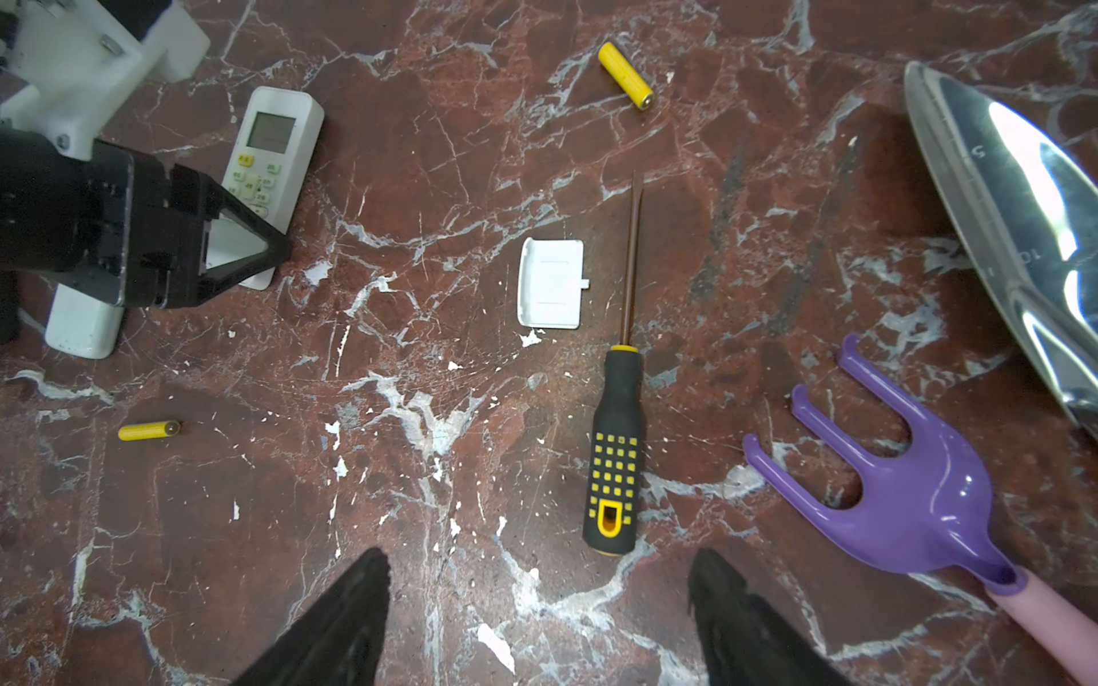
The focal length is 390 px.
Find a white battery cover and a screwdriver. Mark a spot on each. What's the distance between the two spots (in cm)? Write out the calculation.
White battery cover: pixel (549, 282), depth: about 22.5 cm
Screwdriver: pixel (615, 452), depth: about 18.5 cm
Offset across the image: about 8.8 cm
Depth offset = 22.5 - 18.5 = 4.0 cm
Straight-line distance = sqrt(offset across the image^2 + depth offset^2) = sqrt(8.8^2 + 4.0^2) = 9.7 cm
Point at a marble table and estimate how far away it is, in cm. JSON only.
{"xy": [249, 535], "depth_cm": 25.2}
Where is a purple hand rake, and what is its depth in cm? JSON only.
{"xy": [910, 493], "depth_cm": 17.1}
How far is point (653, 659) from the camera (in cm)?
19.3
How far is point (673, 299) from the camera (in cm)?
21.3
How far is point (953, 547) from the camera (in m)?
0.163
